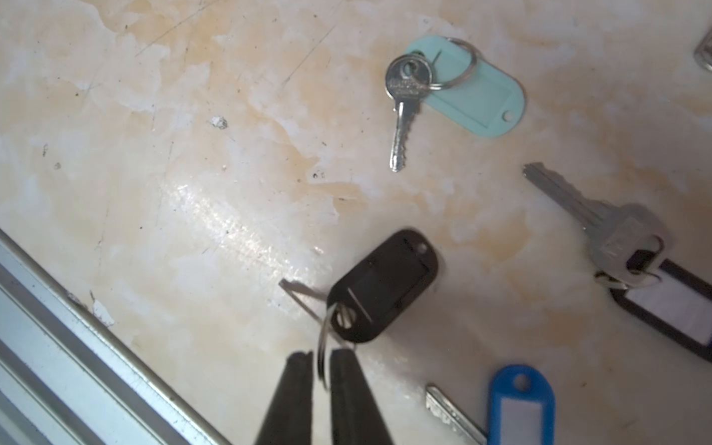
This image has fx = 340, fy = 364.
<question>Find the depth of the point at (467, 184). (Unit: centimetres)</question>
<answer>Its depth is about 13.7 cm.</answer>
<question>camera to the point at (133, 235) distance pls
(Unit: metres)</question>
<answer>Somewhere near 0.147 m.</answer>
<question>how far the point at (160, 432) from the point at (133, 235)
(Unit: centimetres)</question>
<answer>Around 8.5 cm, point to point.</answer>
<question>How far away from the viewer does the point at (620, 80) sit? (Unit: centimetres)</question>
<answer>13.0 cm, roughly.</answer>
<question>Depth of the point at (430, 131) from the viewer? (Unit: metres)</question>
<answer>0.135 m, roughly.</answer>
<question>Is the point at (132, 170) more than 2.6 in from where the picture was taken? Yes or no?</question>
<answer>yes</answer>
